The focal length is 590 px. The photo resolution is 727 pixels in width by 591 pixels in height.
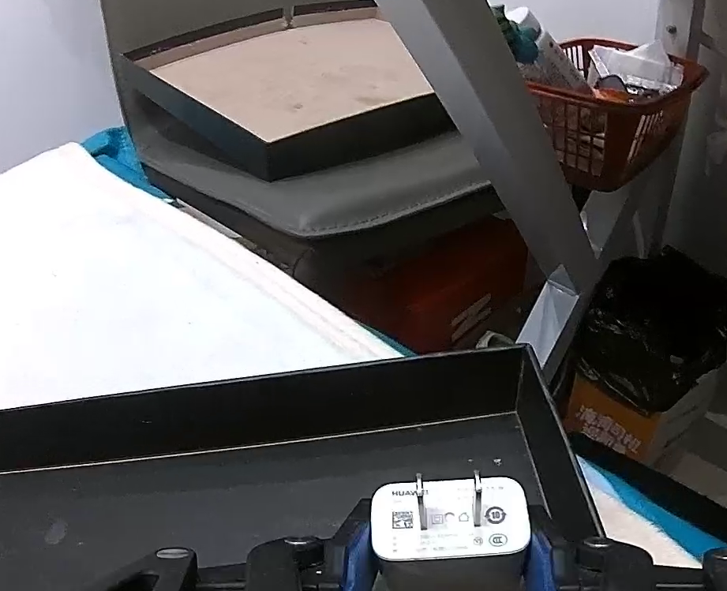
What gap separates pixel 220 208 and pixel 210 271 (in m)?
0.166

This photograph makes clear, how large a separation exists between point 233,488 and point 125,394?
52mm

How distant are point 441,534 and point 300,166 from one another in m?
0.399

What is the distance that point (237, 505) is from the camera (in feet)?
0.649

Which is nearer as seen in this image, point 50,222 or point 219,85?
point 50,222

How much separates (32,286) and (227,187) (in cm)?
18.8

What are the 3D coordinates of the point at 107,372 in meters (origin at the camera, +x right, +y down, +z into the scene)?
(-0.128, 0.034, 0.272)

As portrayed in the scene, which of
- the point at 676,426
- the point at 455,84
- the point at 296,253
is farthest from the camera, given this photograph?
the point at 676,426

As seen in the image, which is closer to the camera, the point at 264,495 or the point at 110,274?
the point at 264,495

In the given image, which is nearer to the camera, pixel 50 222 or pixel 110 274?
pixel 110 274

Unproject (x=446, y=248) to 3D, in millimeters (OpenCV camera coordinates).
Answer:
(81, -46, 575)

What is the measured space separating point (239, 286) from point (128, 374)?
76 mm

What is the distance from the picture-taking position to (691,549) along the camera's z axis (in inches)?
6.34

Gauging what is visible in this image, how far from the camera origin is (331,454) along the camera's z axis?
8.32 inches

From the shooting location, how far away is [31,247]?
40.4cm

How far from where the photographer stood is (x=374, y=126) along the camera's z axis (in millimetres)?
505

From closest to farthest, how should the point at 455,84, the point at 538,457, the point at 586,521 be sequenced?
the point at 586,521, the point at 538,457, the point at 455,84

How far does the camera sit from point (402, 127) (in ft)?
1.720

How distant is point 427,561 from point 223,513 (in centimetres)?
11.0

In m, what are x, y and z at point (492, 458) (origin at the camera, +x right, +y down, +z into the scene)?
(0.046, 0.059, 0.202)

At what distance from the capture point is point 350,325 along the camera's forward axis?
27.4cm

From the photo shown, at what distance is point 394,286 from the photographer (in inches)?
21.41

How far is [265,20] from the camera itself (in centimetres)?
73.7
